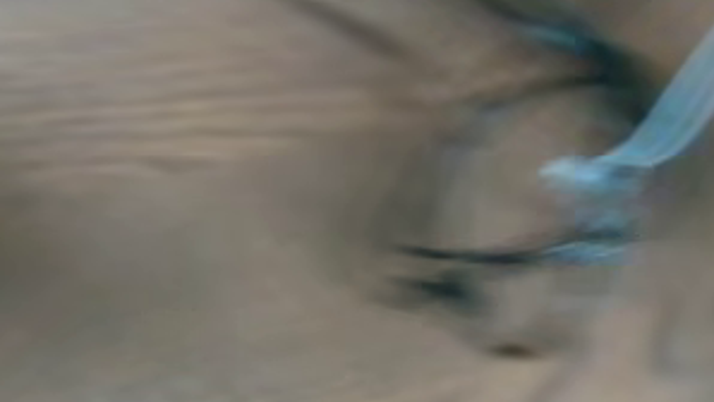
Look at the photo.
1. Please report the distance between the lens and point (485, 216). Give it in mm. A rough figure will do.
526 millimeters.
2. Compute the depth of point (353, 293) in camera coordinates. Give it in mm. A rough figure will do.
461 millimeters.
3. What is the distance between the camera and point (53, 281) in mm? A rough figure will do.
393 millimeters.
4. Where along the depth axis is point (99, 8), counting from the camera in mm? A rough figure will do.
481 millimeters.
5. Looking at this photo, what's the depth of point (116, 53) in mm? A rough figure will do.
471 millimeters.
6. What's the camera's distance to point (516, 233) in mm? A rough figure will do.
531 millimeters.
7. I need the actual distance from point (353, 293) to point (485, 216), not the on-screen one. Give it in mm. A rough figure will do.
116 millimeters.
